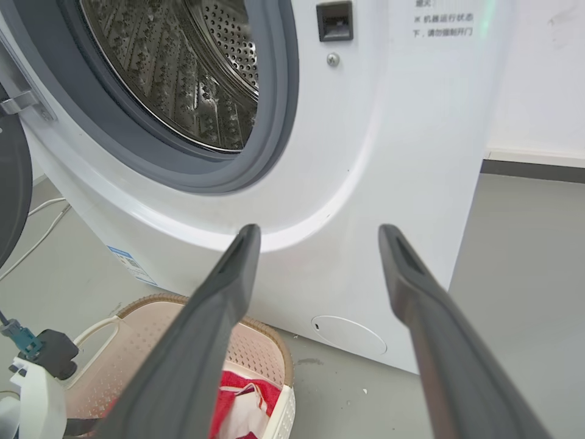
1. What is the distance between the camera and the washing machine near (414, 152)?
~199 millimeters
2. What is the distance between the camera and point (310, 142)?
~258 millimeters
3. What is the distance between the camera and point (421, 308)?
~76 millimeters
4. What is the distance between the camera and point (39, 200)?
~1102 millimeters
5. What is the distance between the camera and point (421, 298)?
~77 millimeters
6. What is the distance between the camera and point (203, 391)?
~63 millimeters
